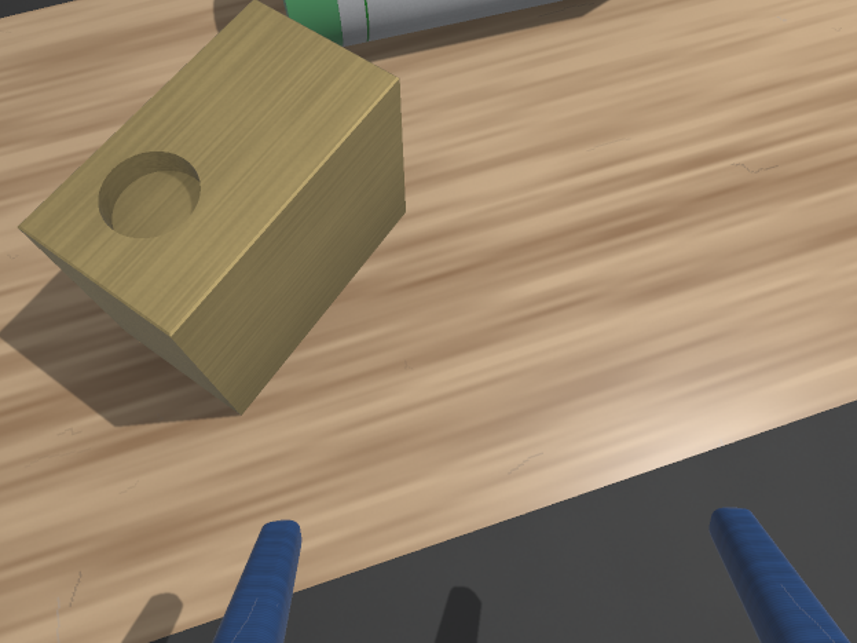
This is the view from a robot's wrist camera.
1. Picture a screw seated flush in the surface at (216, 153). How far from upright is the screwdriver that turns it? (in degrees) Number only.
0
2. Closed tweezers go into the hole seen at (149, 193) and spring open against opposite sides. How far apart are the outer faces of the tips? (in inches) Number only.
0.9
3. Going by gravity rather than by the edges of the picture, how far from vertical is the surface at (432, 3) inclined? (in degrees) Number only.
0
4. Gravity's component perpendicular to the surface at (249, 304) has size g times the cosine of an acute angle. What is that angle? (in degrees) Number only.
90
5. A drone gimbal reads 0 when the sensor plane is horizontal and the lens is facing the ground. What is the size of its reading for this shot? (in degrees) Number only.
22
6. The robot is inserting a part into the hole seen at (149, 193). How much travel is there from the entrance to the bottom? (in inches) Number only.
0.3
